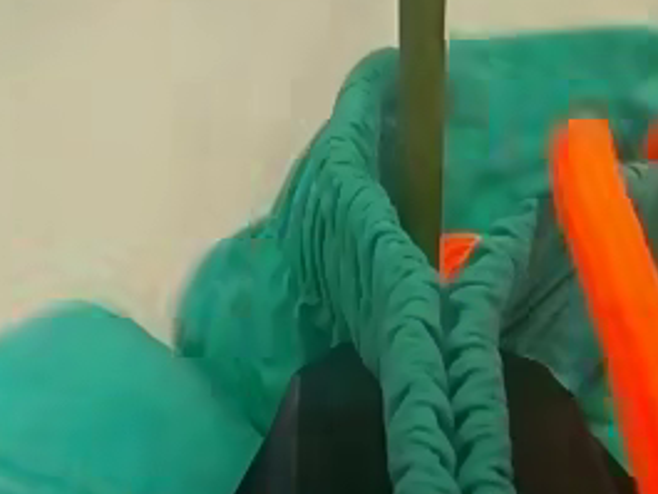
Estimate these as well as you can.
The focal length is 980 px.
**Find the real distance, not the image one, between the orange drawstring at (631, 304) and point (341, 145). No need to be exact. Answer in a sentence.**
The real-world distance between the orange drawstring at (631, 304) and point (341, 145) is approximately 4 cm.

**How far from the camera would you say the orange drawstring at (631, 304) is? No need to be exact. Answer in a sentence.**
From the viewpoint of this photo, the orange drawstring at (631, 304) is 6 cm away.

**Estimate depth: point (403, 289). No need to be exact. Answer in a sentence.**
The z-distance from the camera to point (403, 289) is 8 cm.

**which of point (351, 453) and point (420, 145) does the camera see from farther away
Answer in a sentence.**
In this photo, of point (351, 453) and point (420, 145), the more distant one is point (420, 145).

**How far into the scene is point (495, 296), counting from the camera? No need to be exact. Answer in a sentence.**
Point (495, 296) appears at a camera distance of 8 cm.

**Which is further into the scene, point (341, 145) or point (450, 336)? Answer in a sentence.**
Between point (341, 145) and point (450, 336), the more distant from the lens is point (341, 145).

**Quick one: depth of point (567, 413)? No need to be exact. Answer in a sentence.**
The distance between the lens and point (567, 413) is 7 cm.

